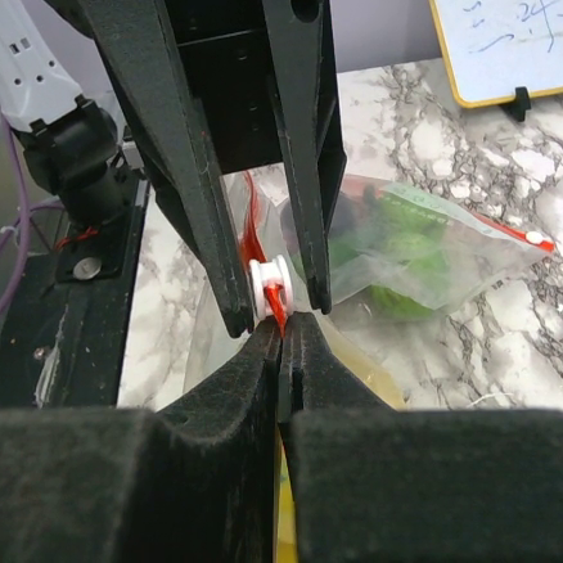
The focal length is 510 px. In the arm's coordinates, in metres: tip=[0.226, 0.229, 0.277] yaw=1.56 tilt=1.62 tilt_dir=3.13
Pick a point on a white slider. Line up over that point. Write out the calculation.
White slider: at (266, 274)
Spot straight below the gripper: (287, 318)
Error right in the image ≈ -0.005 m
Error up in the image ≈ 0.005 m
Image right, in the arm's axes = (cos(yaw), sin(yaw)) = (cos(1.56), sin(1.56)) = (0.011, 1.000)
Image up, in the arm's axes = (-sin(yaw), cos(yaw)) = (-1.000, 0.011)
Move = error right × image right + error up × image up = -0.005 × (0.011, 1.000) + 0.005 × (-1.000, 0.011) = (-0.005, -0.005) m
Goal = tip + move = (0.226, 0.229) + (-0.005, -0.005) = (0.221, 0.224) m
Distance to move = √((-0.005)² + (-0.005)²) = 0.007 m
Lined up before the move (within 0.02 m)? 0.007 < 0.02, so yes
